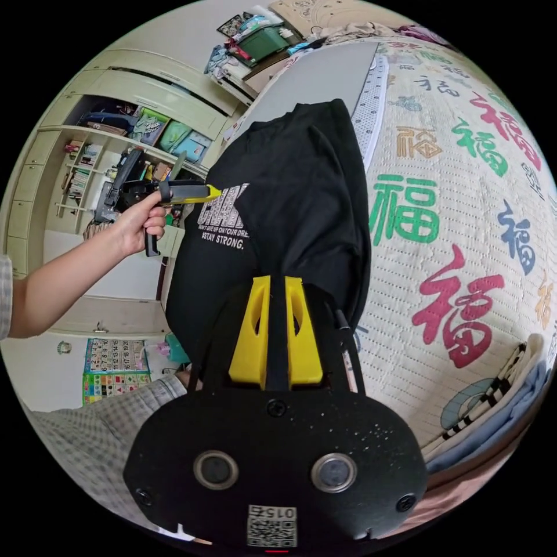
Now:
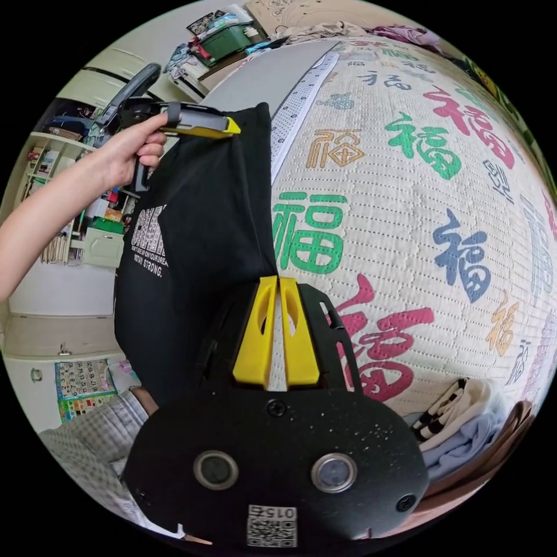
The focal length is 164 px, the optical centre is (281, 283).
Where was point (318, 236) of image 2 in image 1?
[418, 211]
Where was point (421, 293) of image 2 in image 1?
[495, 263]
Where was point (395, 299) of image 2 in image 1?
[479, 266]
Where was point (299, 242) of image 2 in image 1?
[402, 216]
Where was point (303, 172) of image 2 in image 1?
[395, 159]
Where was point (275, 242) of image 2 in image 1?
[380, 215]
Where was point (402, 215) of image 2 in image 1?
[476, 200]
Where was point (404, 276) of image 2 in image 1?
[483, 248]
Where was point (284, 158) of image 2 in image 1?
[375, 147]
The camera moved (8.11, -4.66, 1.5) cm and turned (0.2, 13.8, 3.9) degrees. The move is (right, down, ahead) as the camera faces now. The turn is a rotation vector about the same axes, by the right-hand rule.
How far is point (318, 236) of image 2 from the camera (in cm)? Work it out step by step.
In image 1: (418, 211)
Lens distortion: too large to triangulate
Depth by eye ~ 16.9 cm
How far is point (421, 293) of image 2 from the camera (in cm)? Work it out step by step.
In image 1: (495, 263)
Lens distortion: too large to triangulate
Depth by eye ~ 11.7 cm
